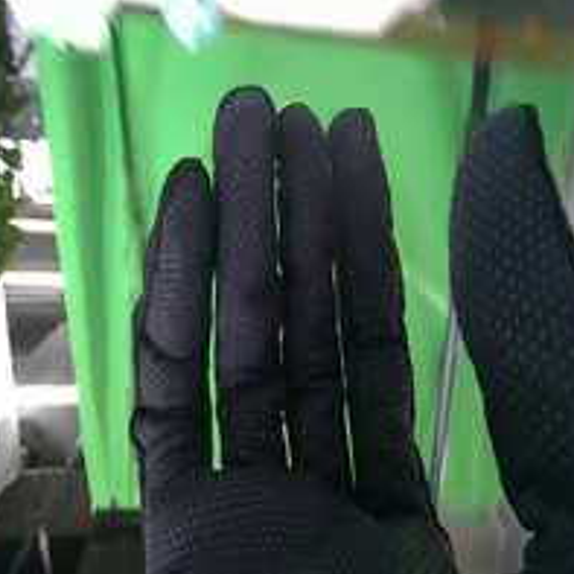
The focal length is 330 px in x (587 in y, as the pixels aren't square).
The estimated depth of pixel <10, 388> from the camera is 286.4 cm.
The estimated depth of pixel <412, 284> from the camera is 137.8 cm.
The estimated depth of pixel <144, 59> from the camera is 115.5 cm.
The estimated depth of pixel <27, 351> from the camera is 305.6 cm.
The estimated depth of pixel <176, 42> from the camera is 114.4 cm.
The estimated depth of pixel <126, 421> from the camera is 135.7 cm.
